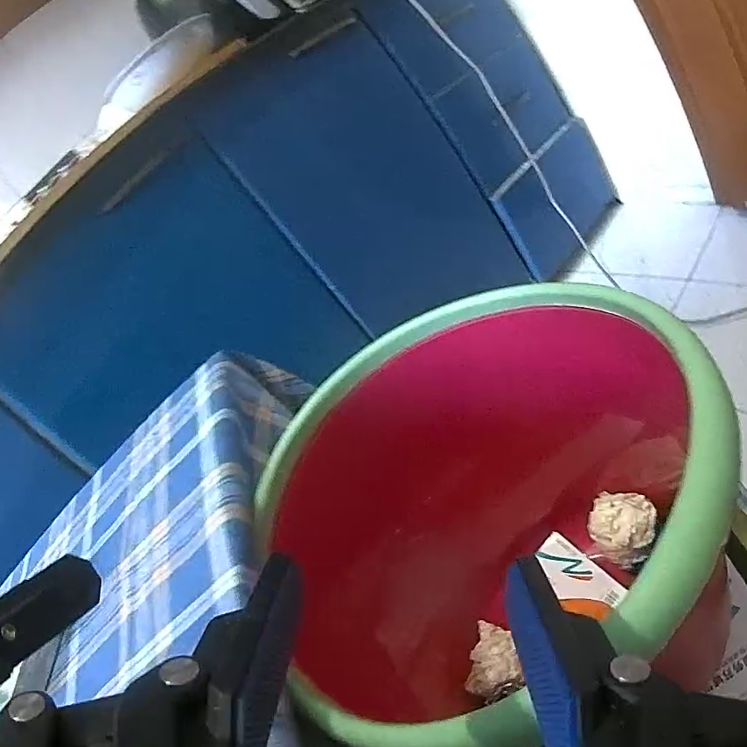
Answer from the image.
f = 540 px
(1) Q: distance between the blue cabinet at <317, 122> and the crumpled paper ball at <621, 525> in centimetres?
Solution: roughly 74.4 cm
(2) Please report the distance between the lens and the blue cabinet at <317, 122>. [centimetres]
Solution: roughly 75.1 cm
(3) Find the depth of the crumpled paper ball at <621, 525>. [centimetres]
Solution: roughly 36.4 cm
